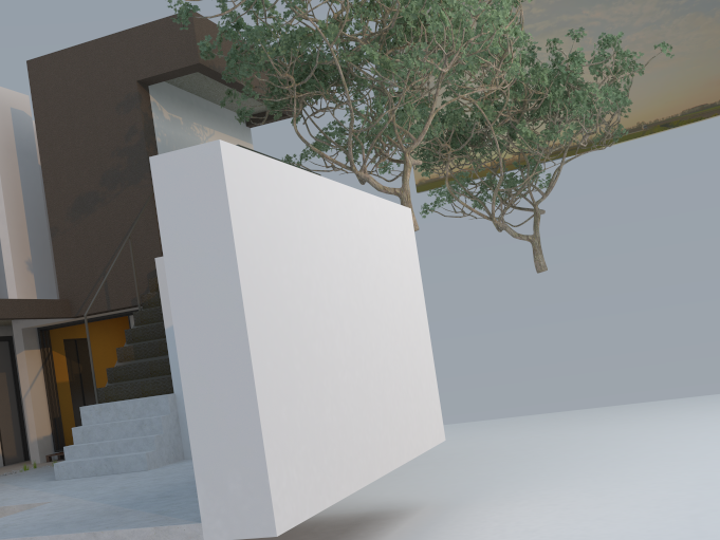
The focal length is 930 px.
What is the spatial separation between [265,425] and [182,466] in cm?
413

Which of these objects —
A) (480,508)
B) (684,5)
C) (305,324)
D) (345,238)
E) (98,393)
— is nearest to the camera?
(305,324)

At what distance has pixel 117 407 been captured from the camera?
33.3ft

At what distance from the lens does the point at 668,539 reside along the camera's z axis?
6.64 meters

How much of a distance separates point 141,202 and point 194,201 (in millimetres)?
7499

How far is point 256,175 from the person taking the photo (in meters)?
5.97

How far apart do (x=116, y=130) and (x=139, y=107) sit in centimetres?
46

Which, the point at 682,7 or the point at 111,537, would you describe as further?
the point at 682,7

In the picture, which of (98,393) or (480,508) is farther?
(98,393)

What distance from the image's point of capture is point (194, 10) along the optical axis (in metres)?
9.47

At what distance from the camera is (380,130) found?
473 inches

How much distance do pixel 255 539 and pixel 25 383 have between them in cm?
639

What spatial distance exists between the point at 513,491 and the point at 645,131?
548 inches

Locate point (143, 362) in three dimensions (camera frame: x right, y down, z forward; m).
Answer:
(-2.53, 1.08, 10.74)

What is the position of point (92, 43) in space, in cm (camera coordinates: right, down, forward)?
(-374, -315, 1312)

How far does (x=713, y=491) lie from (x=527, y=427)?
7.49 m

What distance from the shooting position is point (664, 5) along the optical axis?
21.1m

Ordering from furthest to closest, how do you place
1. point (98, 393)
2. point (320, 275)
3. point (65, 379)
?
point (65, 379) → point (98, 393) → point (320, 275)

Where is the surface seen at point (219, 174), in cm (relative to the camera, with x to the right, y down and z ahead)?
(-83, -56, 553)

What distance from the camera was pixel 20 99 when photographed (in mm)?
14767

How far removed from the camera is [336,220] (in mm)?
7297

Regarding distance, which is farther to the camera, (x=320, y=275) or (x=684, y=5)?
(x=684, y=5)

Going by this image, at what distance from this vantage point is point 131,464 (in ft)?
30.8
